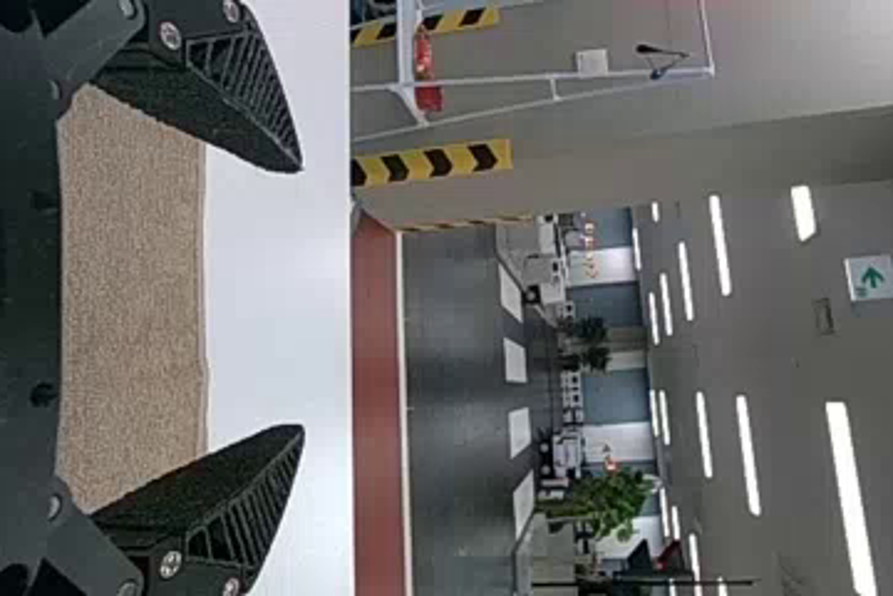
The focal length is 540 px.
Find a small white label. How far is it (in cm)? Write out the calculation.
Location: (869, 269)
Opposite edges: (870, 255), (875, 300)
Size in the image = √((875 - 870)² + (300 - 255)²) = 45 px
Real size ≈ 23.3 cm
Distance = focal length × real size / size in the image = 540 × 23.3 / 45 = 279.6 cm
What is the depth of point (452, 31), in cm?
231.5
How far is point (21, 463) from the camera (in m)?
0.100
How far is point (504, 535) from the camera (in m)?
5.727
